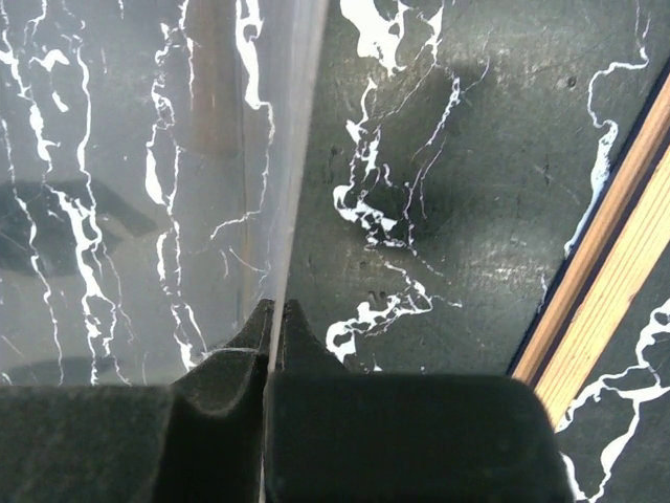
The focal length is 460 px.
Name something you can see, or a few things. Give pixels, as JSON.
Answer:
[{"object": "clear pane", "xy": [119, 158]}]

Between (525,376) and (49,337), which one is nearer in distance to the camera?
(525,376)

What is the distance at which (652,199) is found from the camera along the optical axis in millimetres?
178

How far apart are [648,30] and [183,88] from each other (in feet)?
0.601

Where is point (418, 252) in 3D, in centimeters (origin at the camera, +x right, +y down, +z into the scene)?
(3.7, 0.0, 20.6)

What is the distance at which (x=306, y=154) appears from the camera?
0.204 meters

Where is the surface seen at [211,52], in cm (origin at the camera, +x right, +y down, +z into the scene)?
(-5.5, -8.8, 19.9)

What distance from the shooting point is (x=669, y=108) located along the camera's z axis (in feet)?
0.552

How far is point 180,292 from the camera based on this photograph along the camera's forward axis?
0.243 meters

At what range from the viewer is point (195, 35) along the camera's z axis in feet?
0.650

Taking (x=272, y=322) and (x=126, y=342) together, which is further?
(x=126, y=342)

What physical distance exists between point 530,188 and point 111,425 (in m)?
0.187

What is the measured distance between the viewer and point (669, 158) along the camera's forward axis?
0.173m

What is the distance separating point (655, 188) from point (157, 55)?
0.214 meters

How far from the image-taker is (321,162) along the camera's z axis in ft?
0.668

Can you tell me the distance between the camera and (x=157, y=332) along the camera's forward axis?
0.255m

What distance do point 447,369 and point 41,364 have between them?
10.23 inches

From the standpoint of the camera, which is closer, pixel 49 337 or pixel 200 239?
pixel 200 239
